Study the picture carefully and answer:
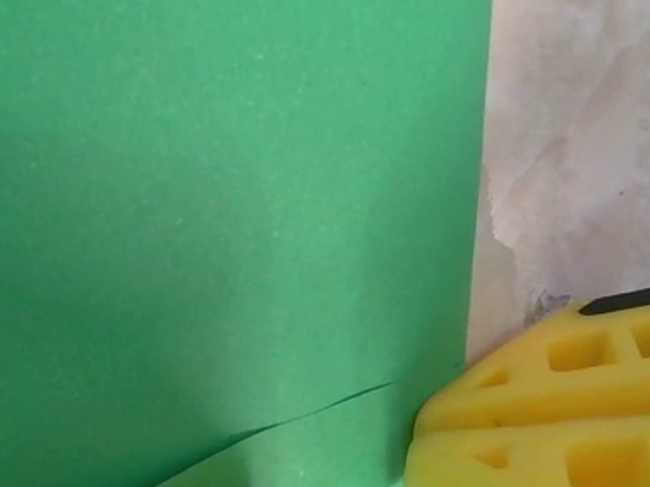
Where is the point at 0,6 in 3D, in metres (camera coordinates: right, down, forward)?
(-0.029, -0.022, 0.060)

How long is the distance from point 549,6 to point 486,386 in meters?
0.062

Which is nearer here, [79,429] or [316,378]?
[79,429]

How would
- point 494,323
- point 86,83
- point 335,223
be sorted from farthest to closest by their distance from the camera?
point 494,323 > point 335,223 > point 86,83

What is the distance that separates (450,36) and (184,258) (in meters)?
0.050

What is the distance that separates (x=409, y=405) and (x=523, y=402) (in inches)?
0.74

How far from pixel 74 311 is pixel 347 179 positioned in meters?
0.040

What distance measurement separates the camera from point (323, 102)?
8.7 cm

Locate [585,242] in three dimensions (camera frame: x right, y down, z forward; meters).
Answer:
(0.050, 0.000, 0.138)

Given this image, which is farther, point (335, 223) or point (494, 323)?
point (494, 323)

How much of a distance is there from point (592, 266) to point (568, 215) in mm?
17

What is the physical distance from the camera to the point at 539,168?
0.400 feet

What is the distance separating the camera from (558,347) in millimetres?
115

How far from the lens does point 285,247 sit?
0.088m

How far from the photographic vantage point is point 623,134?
5.48 inches

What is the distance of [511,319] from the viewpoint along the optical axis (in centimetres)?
12.6

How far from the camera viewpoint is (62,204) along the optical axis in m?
0.067

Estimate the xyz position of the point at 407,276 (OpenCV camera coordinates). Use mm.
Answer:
(12, 5, 105)

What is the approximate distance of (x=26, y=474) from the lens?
2.75 inches

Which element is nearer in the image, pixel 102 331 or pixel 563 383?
pixel 102 331

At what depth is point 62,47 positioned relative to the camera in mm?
64

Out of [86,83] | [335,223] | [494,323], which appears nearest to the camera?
[86,83]

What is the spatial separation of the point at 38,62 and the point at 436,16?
0.183 ft
